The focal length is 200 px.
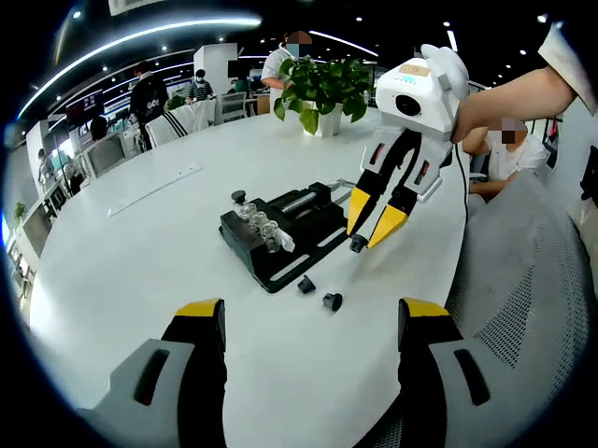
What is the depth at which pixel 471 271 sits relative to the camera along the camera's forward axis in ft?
0.675

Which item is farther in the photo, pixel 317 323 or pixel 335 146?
pixel 335 146

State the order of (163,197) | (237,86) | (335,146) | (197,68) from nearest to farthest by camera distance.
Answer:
1. (163,197)
2. (335,146)
3. (237,86)
4. (197,68)

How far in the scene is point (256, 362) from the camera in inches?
5.32

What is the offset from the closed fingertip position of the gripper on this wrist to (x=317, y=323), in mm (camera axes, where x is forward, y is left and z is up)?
(54, -6, -44)

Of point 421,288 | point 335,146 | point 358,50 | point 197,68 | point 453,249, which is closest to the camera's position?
point 421,288

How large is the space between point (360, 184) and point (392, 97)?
0.093m

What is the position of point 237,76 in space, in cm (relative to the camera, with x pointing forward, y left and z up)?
(284.2, 130.9, 264.9)

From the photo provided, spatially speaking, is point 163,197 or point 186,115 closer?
point 163,197

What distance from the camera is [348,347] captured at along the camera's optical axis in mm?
147

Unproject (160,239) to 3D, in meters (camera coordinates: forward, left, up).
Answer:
(0.257, 0.242, -0.037)

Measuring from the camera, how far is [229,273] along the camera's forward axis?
0.215m

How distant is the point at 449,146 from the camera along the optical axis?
141 mm

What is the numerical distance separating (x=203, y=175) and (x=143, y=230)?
0.212 meters

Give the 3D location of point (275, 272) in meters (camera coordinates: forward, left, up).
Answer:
(0.217, 0.037, -0.063)

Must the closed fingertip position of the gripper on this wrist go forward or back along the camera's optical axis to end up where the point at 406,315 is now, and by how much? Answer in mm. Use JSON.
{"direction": "back", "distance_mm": 34}

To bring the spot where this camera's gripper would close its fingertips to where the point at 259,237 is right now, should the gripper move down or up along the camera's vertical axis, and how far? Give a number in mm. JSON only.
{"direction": "up", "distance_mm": 37}

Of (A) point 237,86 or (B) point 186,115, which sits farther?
(A) point 237,86

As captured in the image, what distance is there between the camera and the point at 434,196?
35.2 cm

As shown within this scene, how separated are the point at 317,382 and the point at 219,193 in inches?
13.93

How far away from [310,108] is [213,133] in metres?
0.549

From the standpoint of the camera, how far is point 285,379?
124 millimetres

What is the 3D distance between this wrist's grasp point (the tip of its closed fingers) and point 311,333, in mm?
67

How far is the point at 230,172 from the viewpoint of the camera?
0.442 meters

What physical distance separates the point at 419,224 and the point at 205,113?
3.883 feet

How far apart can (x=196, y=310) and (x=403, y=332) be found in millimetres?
106

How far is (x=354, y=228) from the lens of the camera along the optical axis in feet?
0.650
